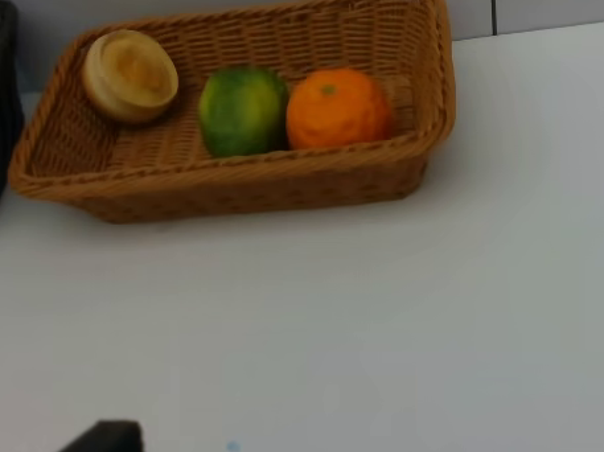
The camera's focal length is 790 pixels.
Quick question, how long is the tan basket? No need to be exact.
Answer: It's about 30 cm long.
How long would a straight line from the tan basket seen at (122, 173) to the green fruit seen at (242, 106) be? No need to be exact.
Answer: Best guess: 9 cm.
